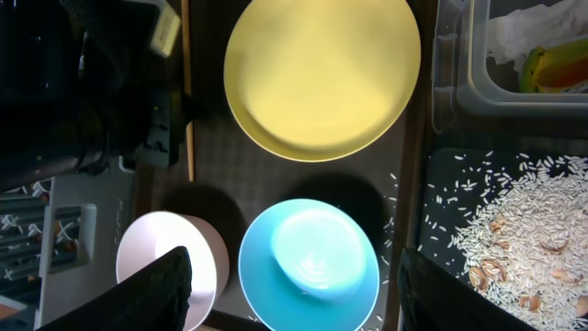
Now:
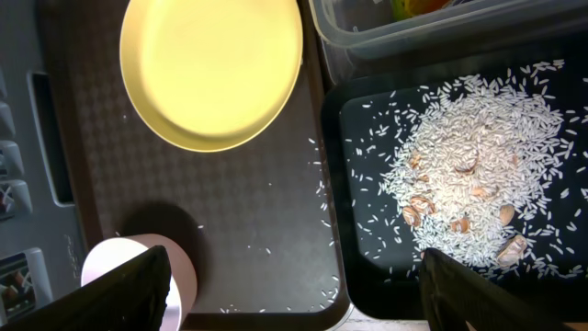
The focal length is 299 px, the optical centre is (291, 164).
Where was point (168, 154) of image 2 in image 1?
[242, 149]
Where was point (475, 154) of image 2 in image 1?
[566, 235]
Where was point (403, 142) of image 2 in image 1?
[488, 203]
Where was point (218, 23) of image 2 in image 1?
[330, 41]
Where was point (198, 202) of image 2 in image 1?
[259, 204]
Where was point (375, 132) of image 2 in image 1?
[460, 185]
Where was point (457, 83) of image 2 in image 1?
[560, 160]
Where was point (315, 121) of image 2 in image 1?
[403, 159]
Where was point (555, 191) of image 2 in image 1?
out of view
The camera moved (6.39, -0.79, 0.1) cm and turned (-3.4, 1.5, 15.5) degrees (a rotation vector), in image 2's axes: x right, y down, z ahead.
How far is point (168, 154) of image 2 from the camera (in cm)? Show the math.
Same point in image 1: (242, 149)
Lens distortion: small
With the camera's turn undone = (242, 149) rotated by (3.4, -1.5, -15.5) degrees = (229, 146)
Shift in x = 229 - 168 = 61 px
Pixels from centre = 229 - 291 = -62 px
Depth = (focal length · move right - pixels from centre · move ahead) / shift = (299 · 6.39 - (-62) · 0.1) / 61 = (1910.61 - (-6.2)) / 61 = 1916.81 / 61 = 31.4 cm
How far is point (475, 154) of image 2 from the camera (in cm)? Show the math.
Same point in image 1: (566, 235)
Lens distortion: small
With the camera's turn undone = (566, 235) rotated by (3.4, -1.5, -15.5) degrees = (557, 143)
Shift in x = 557 - 475 = 82 px
Pixels from centre = 557 - 291 = 266 px
Depth = (focal length · move right - pixels from centre · move ahead) / shift = (299 · 6.39 - 266 · 0.1) / 82 = (1910.61 - 26.6) / 82 = 1884.01 / 82 = 23.0 cm
